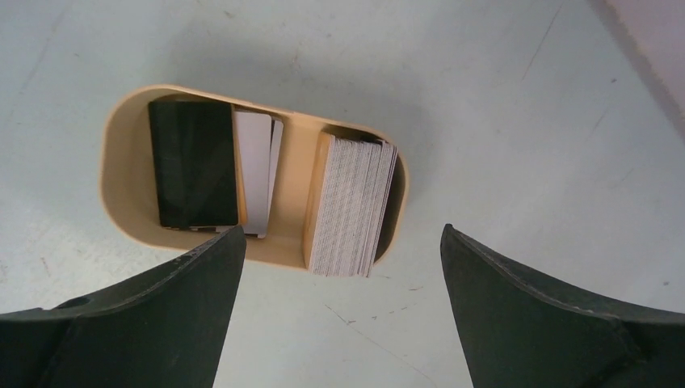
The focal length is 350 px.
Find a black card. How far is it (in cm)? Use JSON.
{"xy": [191, 124], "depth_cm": 22.6}
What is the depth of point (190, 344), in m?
0.10
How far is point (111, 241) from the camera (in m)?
0.26
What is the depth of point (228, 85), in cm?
24.1
